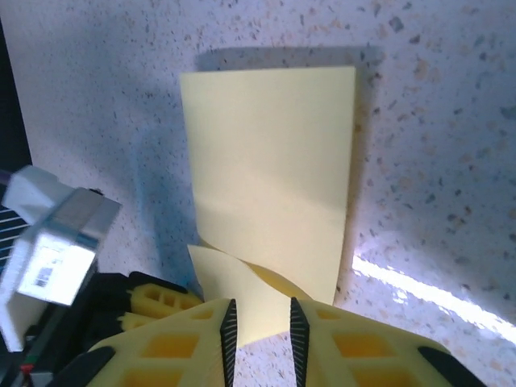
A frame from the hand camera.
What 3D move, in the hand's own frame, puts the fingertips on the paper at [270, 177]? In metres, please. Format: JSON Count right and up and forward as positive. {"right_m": 0.003, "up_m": 0.017, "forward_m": 0.063}
